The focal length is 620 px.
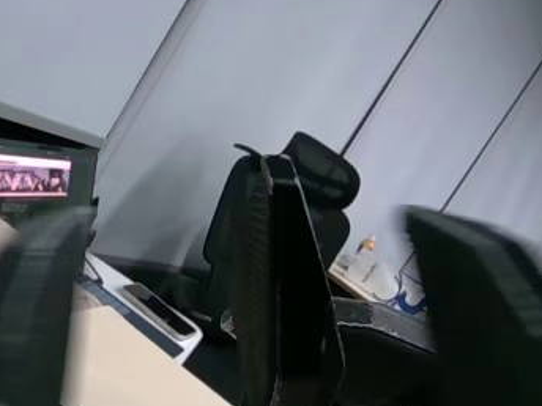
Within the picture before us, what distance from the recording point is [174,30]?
120.0cm

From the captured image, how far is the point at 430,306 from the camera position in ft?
0.303

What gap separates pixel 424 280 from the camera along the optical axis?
3.71 inches

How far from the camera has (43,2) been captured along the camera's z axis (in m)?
0.914

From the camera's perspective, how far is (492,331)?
0.253ft

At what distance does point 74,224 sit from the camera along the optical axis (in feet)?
0.279

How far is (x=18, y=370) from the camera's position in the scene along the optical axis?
0.061 m

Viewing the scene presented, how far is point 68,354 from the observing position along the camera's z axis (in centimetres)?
7.6

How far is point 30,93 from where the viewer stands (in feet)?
3.143
